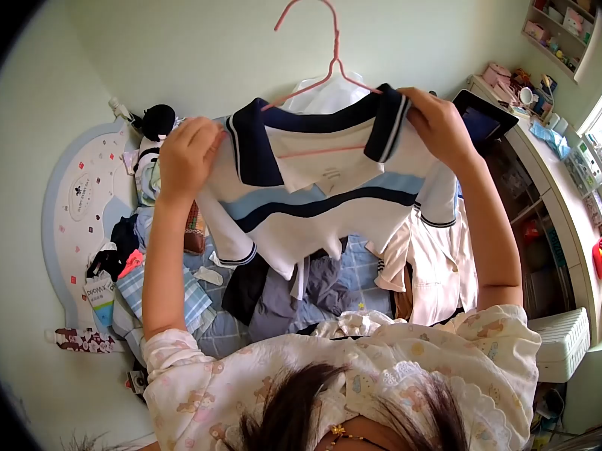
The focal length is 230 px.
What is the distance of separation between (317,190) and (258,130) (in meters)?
0.170

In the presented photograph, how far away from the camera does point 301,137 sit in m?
0.293

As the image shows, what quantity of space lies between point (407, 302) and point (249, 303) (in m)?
0.668

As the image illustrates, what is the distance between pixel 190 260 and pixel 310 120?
105.9 centimetres

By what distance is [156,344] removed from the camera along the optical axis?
0.251 meters

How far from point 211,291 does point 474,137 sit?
2.127 m

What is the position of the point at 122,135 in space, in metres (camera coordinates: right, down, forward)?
(-1.312, -0.646, 1.211)

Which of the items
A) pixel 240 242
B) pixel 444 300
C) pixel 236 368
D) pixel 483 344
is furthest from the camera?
pixel 444 300

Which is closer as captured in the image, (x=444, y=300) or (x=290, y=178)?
(x=290, y=178)

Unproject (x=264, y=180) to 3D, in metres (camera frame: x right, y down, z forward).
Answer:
(-0.047, -0.057, 0.290)

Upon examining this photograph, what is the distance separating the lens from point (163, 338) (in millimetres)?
258

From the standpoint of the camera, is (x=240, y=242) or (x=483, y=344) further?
(x=240, y=242)

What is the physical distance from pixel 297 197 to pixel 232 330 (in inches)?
31.37

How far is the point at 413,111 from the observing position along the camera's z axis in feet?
0.788

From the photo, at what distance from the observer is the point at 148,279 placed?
0.280 meters

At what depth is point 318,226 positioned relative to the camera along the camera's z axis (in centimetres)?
100.2

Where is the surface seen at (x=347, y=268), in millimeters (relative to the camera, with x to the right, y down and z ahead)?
(206, 191, 1004)

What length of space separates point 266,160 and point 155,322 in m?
0.282

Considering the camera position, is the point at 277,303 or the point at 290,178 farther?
the point at 277,303

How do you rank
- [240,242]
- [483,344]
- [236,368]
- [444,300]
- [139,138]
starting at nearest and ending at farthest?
[483,344] → [236,368] → [240,242] → [444,300] → [139,138]

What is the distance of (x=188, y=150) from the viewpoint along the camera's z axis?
239mm

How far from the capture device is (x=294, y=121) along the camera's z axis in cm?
31.9

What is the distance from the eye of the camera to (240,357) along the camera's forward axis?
0.920ft
